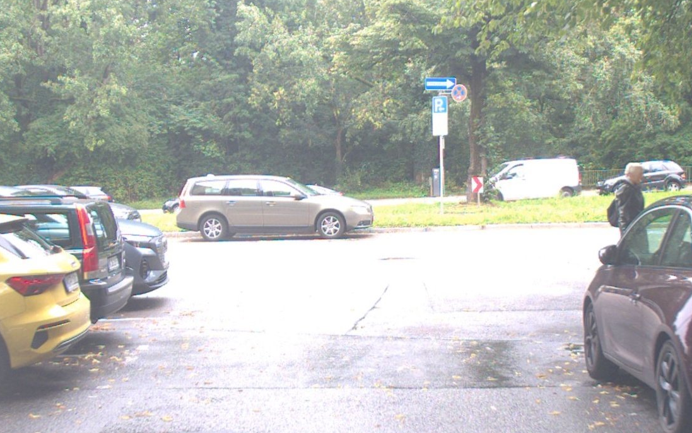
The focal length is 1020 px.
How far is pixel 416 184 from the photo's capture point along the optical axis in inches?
2479

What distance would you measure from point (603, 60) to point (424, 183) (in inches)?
499

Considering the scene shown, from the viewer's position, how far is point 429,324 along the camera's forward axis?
11392 millimetres

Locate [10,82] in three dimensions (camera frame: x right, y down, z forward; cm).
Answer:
(-1993, -759, 5988)

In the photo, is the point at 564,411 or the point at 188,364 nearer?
the point at 564,411

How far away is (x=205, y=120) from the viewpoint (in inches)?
2419

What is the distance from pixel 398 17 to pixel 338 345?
23.6 metres

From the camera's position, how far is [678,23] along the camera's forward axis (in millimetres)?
14133

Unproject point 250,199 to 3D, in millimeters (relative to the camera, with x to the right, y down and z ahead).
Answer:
(-2279, -401, 24241)

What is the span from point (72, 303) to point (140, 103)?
53793 mm

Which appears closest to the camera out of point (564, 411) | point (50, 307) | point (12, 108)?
point (564, 411)

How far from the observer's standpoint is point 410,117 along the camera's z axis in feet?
195

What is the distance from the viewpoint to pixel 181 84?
68.9m

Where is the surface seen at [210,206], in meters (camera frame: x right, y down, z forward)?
(-3.25, -0.24, 24.27)

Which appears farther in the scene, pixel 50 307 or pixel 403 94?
pixel 403 94

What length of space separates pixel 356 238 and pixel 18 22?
38303 millimetres

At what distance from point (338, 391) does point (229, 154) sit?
58.0 metres

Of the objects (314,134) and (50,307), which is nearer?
(50,307)

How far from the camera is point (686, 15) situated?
14.2m

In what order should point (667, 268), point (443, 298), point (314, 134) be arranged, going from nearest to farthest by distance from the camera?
point (667, 268), point (443, 298), point (314, 134)

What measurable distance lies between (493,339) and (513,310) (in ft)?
7.00

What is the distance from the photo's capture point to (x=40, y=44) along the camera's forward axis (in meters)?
59.6

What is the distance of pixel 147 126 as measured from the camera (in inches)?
2350
